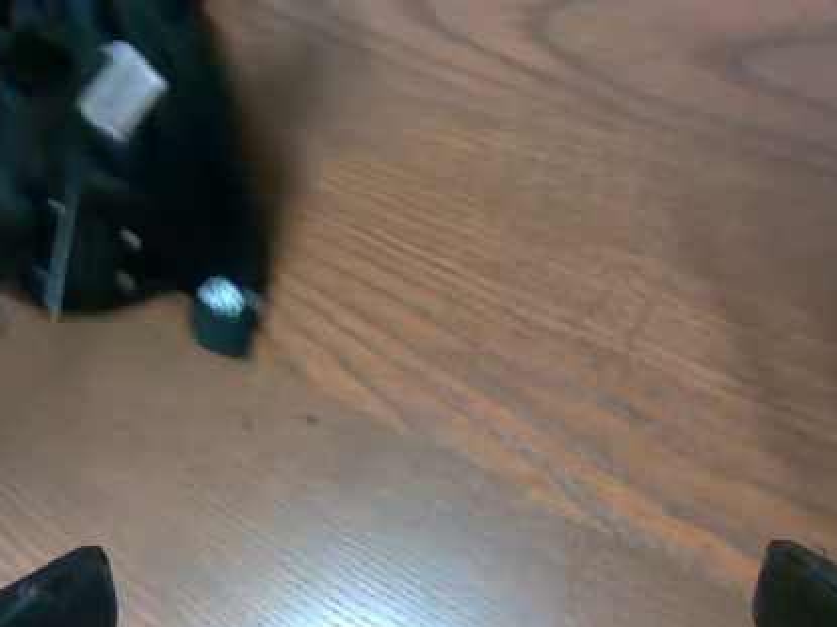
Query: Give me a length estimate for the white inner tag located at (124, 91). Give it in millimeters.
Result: Somewhere around 39 mm.
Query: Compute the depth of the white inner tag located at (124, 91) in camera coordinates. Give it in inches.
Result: Around 11.7 in.
